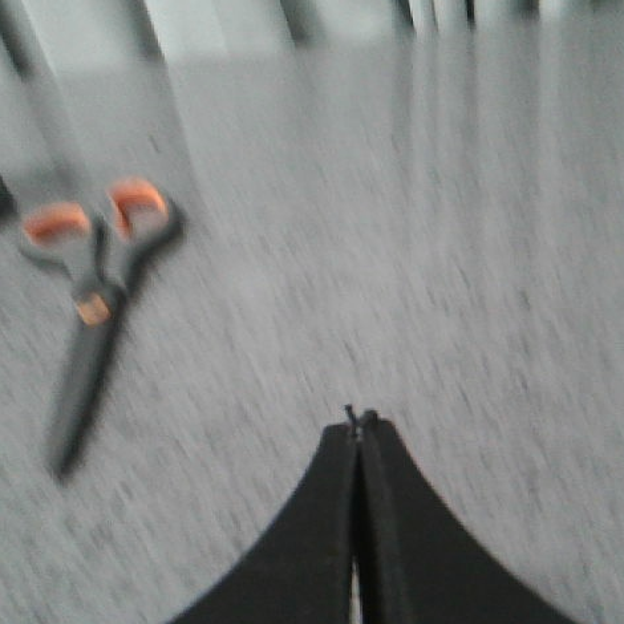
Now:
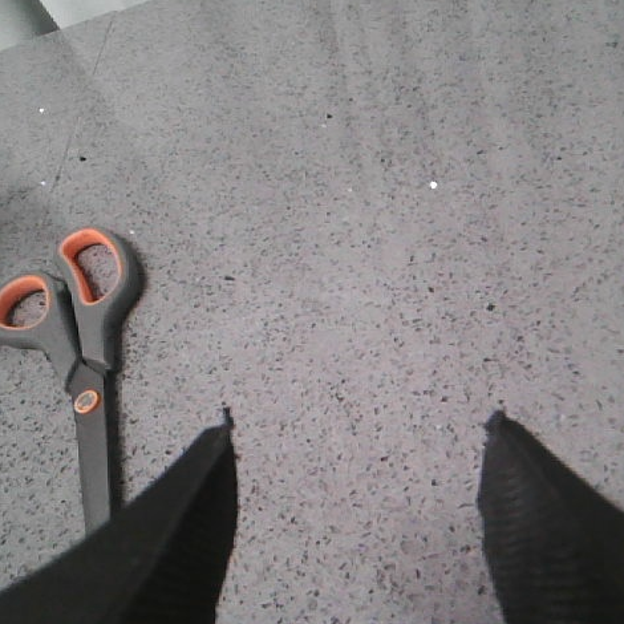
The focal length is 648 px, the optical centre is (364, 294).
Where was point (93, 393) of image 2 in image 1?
[103, 306]
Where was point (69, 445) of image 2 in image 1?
[61, 347]
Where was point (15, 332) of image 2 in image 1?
[43, 248]
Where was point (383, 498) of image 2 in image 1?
hidden
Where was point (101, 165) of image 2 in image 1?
[169, 151]
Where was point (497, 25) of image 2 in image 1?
[569, 103]
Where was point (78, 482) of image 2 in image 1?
[59, 379]
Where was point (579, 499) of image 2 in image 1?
on the gripper
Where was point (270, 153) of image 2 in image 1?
[331, 162]
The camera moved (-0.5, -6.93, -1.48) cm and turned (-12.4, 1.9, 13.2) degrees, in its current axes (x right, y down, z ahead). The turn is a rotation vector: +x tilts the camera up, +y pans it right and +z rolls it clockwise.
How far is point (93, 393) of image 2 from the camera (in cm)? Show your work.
In image 1: (103, 306)
Lens distortion: small
Without the rotation = (103, 306) rotated by (12.4, -1.9, -13.2) degrees = (69, 229)
Disparity in y = 229 − 393 = -164 px
Pixels from centre = 229 − 294 = -65 px
Depth = (focal length × move down − pixels from centre × move ahead) ÷ disparity = (648 × (-6.93) − (-65) × (-1.48)) ÷ (-164) = (-4490.64 − 96.2) ÷ (-164) = -4586.84 ÷ (-164) = 28.0 cm
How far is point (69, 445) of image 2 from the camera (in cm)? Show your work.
In image 1: (61, 347)
Lens distortion: small
Without the rotation = (61, 347) rotated by (12.4, -1.9, -13.2) degrees = (41, 279)
Disparity in y = 279 − 445 = -166 px
Pixels from centre = 279 − 294 = -15 px
Depth = (focal length × move down − pixels from centre × move ahead) ÷ disparity = (648 × (-6.93) − (-15) × (-1.48)) ÷ (-166) = (-4490.64 − 22.2) ÷ (-166) = -4512.84 ÷ (-166) = 27.2 cm
